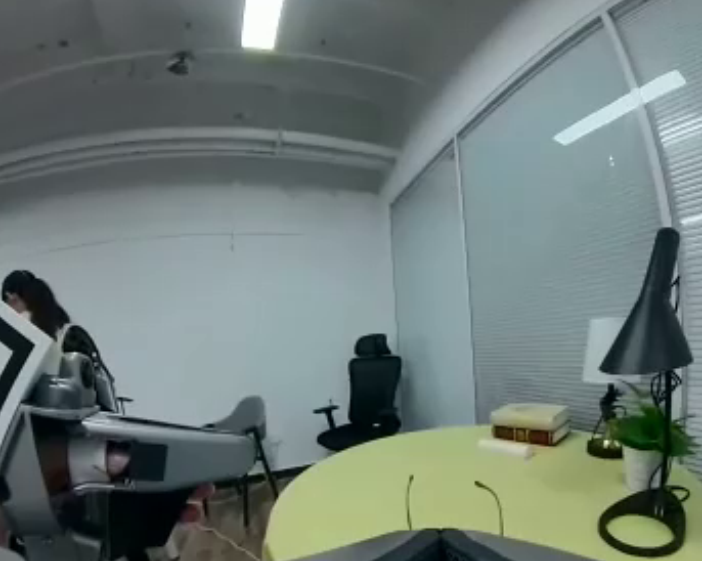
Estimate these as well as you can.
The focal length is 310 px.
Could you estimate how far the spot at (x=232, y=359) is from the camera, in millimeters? About 2517 millimeters.
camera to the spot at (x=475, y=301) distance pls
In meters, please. Maybe 1.621 meters.
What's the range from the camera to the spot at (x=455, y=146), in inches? Looks like 75.6 inches.
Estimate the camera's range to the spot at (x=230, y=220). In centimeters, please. Around 278.2 centimeters.
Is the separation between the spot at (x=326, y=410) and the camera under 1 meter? No
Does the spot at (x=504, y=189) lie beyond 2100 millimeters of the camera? No
